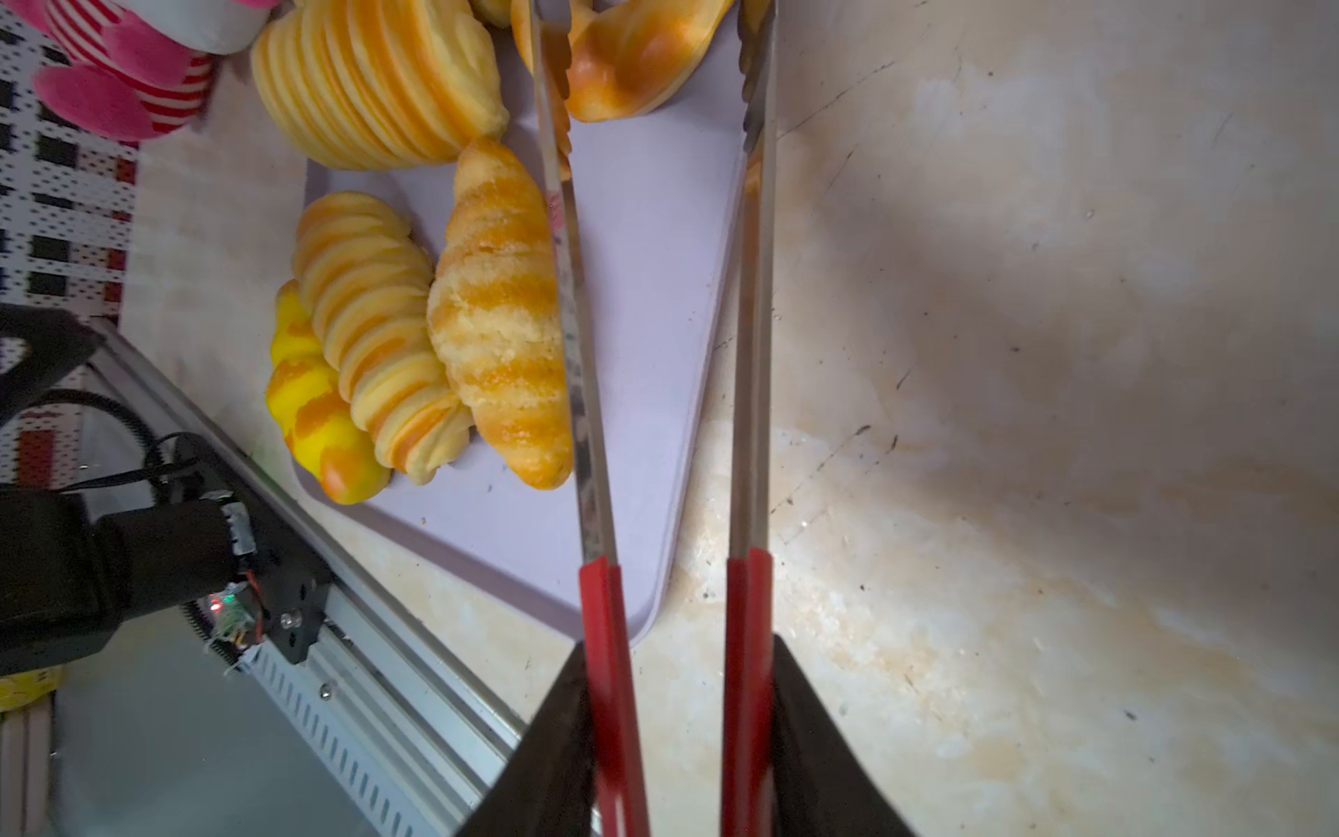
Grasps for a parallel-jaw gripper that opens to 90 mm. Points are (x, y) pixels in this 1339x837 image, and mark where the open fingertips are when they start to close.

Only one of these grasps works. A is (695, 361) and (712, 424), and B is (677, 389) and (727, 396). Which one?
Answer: B

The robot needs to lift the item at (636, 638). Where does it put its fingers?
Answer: [[641, 408], [755, 442]]

